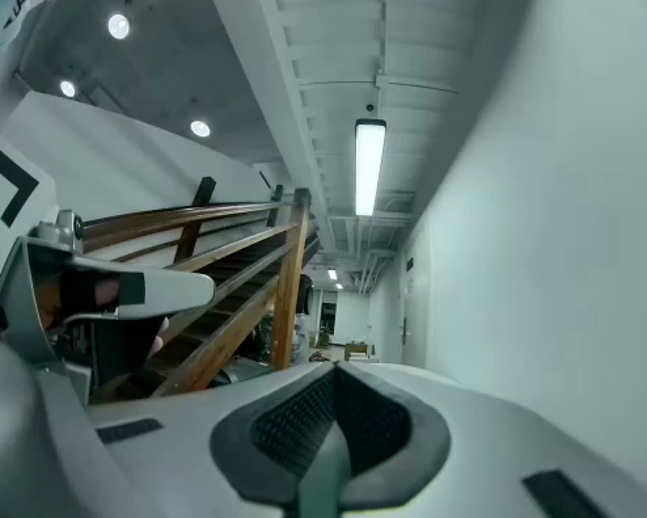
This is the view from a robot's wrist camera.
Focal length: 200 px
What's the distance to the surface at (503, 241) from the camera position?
About 63.0 cm.
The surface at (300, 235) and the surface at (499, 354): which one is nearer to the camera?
The surface at (499, 354), I think.
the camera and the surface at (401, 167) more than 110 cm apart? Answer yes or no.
Yes
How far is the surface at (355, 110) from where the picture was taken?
Looks like 118.0 cm.
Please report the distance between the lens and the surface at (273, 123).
Maybe 117.1 cm.
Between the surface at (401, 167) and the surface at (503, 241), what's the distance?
It comes to 120.1 cm.
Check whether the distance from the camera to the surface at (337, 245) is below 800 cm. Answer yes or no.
Yes
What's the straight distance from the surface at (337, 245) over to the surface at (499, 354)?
Estimated: 273.9 cm.
